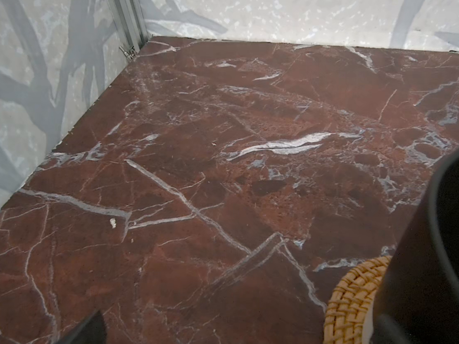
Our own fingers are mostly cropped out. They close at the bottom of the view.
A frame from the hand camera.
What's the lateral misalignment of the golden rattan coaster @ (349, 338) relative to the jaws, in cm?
right by 5.9
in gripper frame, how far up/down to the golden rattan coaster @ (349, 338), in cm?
down by 4.9
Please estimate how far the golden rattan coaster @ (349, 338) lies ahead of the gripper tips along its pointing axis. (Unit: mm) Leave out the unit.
31
